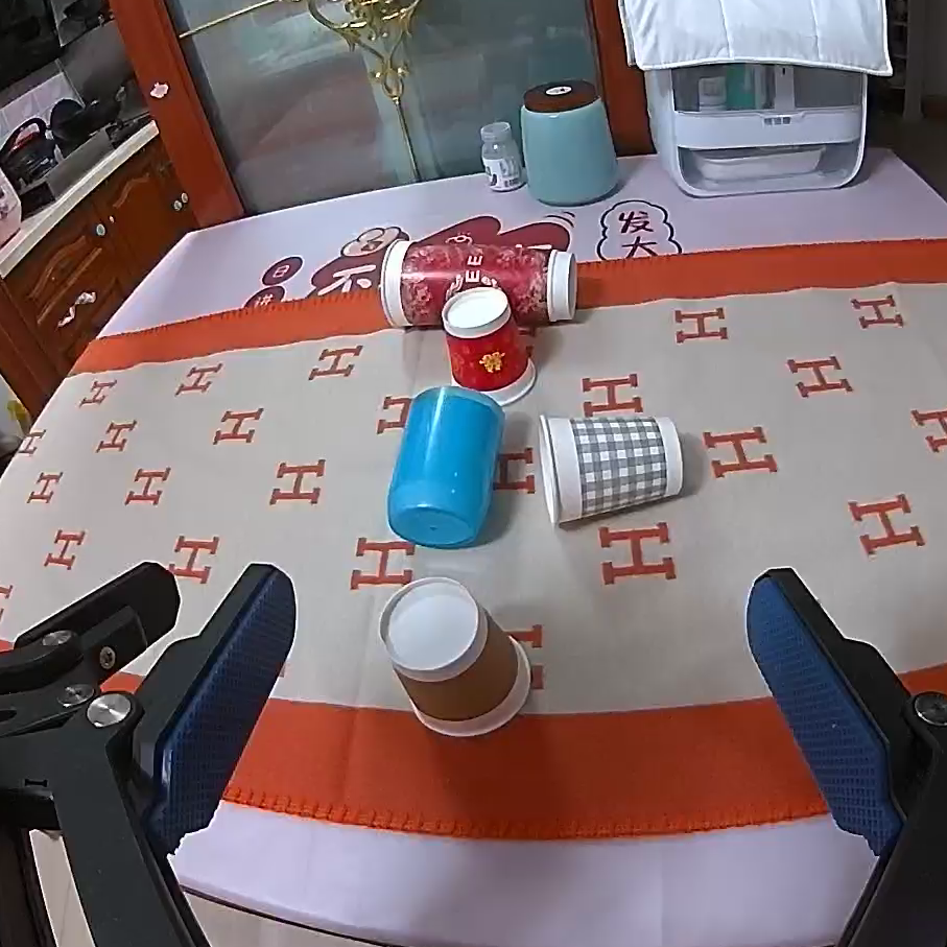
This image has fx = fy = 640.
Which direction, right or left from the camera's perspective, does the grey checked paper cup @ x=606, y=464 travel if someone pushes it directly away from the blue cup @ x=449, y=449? right
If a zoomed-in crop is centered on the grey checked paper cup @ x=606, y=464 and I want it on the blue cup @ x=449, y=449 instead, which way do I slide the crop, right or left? left
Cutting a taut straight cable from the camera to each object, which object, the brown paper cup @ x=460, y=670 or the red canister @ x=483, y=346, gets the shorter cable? the brown paper cup
